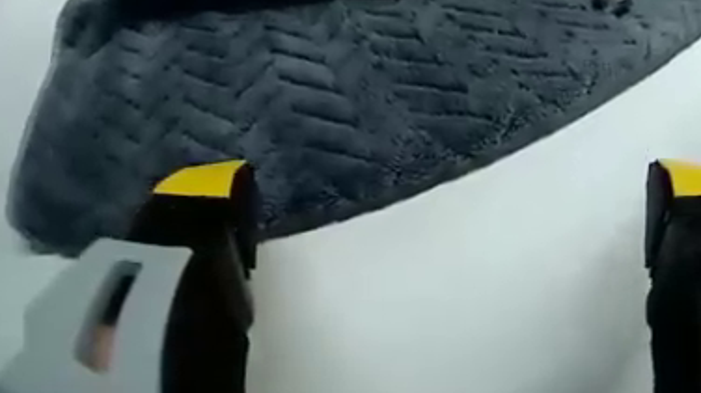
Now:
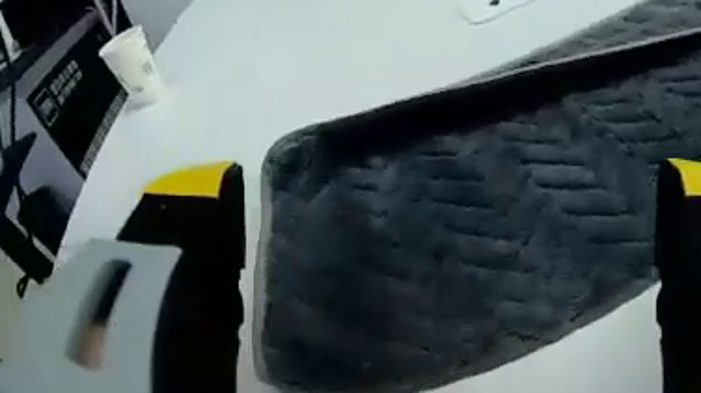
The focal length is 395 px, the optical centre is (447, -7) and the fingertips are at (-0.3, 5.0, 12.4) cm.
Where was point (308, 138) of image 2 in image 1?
out of view
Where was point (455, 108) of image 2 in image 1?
out of view
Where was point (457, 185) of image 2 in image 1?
[206, 60]
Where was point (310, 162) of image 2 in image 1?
[96, 20]
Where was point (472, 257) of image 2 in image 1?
[194, 132]
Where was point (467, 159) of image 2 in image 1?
[225, 38]
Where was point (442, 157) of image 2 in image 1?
[204, 31]
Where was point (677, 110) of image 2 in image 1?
[447, 38]
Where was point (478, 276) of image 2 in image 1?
[191, 152]
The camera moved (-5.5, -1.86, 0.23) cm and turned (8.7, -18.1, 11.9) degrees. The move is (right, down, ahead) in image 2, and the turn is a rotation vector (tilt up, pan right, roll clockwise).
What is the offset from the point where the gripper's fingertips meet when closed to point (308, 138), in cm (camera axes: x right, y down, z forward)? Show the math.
In image 1: out of view, so can't triangulate
Depth ≈ 20.5 cm
Right of the camera ≈ -8.0 cm
Down from the camera ≈ 8.3 cm
From the fingertips = (right, down, depth) − fingertips = (-8.0, 8.3, 20.5) − (-0.3, 5.0, 12.4) = (-7.7, 3.3, 8.1) cm
Would the fingertips close on that exact spot? no
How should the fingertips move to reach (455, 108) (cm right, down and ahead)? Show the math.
In image 1: out of view, so can't triangulate
Depth ≈ 21.5 cm
Right of the camera ≈ 0.5 cm
Down from the camera ≈ 6.5 cm
From the fingertips = (right, down, depth) − fingertips = (0.5, 6.5, 21.5) − (-0.3, 5.0, 12.4) = (0.8, 1.5, 9.1) cm
Would the fingertips close on that exact spot? no
